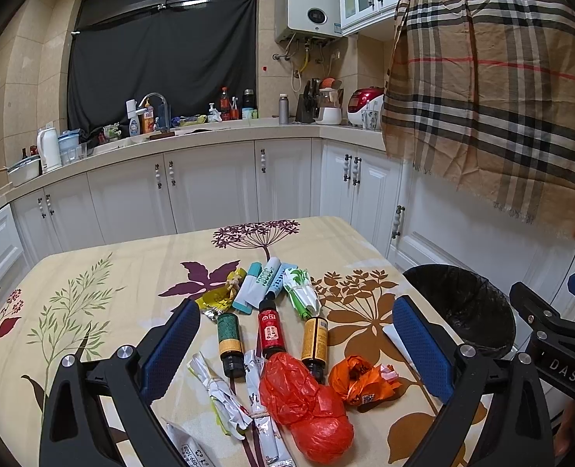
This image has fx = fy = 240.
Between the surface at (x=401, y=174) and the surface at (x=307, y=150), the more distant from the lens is the surface at (x=307, y=150).
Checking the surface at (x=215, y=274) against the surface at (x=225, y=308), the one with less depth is the surface at (x=225, y=308).
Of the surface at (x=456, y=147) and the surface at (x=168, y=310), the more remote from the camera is the surface at (x=456, y=147).
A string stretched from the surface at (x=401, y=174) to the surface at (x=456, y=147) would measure 10.8 inches.
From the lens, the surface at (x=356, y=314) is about 10.2 inches away.
